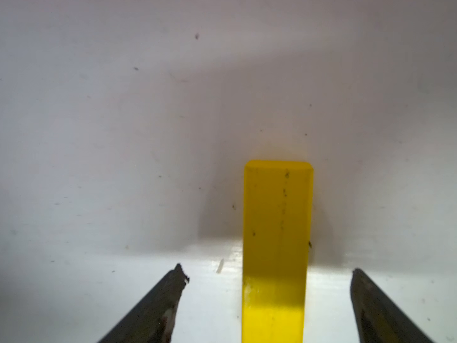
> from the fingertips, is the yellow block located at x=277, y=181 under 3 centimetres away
no
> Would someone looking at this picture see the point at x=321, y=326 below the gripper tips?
yes
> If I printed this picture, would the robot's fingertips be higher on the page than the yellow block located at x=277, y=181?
no
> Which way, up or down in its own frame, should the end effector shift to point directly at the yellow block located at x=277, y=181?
up
